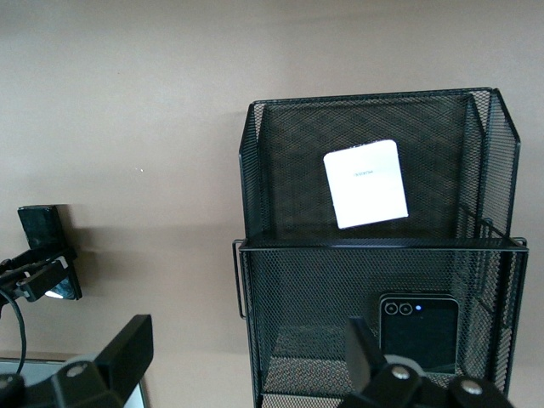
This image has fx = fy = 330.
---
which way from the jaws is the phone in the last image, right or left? Right.
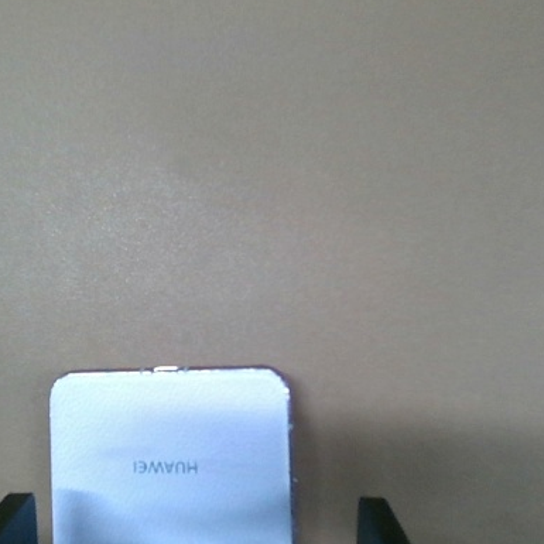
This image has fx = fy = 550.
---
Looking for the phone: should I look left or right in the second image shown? Left.
